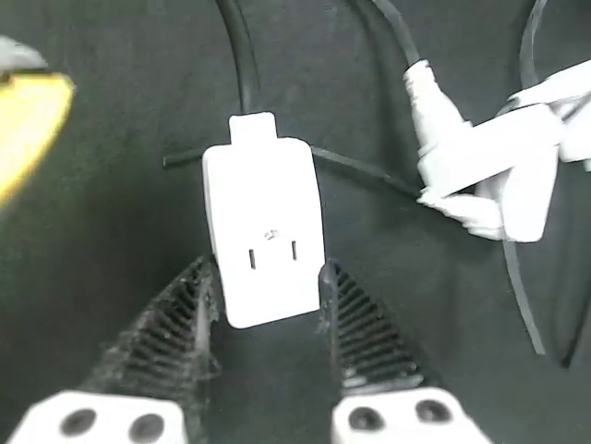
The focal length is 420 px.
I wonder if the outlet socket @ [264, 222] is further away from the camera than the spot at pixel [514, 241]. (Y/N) N
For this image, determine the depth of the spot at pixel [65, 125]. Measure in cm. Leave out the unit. 18.4
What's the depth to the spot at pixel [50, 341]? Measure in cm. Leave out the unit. 19.0
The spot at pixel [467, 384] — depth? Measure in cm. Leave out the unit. 25.2
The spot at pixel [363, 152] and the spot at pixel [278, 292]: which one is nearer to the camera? spot at pixel [278, 292]
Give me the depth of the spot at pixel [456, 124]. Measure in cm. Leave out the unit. 19.2
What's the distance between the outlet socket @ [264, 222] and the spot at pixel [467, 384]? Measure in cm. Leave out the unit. 19.8
